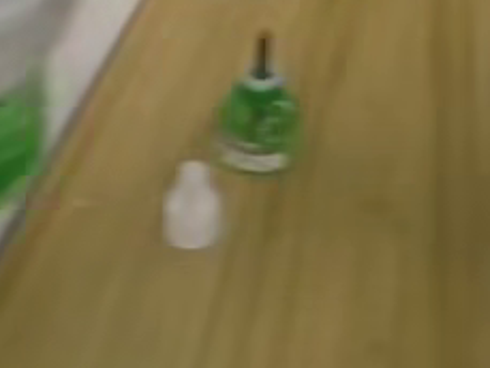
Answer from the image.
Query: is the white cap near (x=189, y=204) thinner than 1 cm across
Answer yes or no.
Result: No
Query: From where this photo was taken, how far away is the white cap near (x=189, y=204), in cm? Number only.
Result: 42.6
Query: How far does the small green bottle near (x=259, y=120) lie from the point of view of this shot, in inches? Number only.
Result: 18.0
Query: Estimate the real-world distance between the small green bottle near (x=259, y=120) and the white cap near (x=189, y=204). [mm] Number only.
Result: 64
